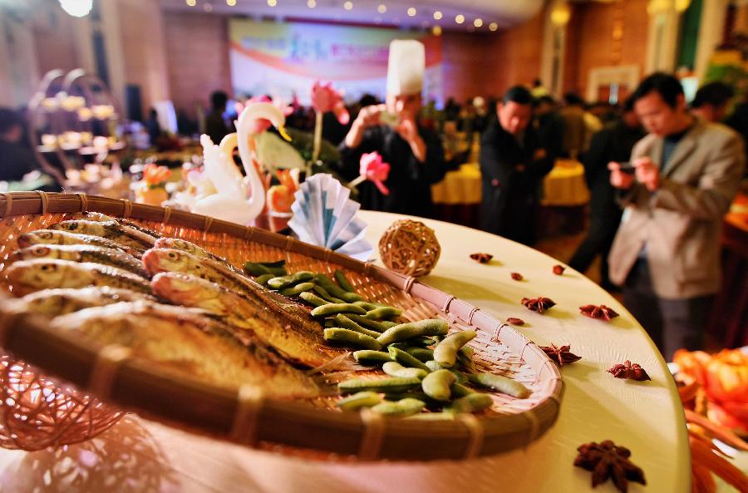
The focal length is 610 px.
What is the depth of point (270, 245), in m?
1.050
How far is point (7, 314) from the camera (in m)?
0.523
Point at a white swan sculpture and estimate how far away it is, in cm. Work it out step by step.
Pixel: (228, 174)
Endpoints: (221, 219), (258, 102)
Span in pixels = √((258 − 221)² + (219 − 102)²) = 123 px
Physical span ≈ 24.0 cm
Distance = focal length × physical span ÷ span in pixels = 610 × 24.0 ÷ 123 = 119.0 cm
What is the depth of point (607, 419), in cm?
73.7
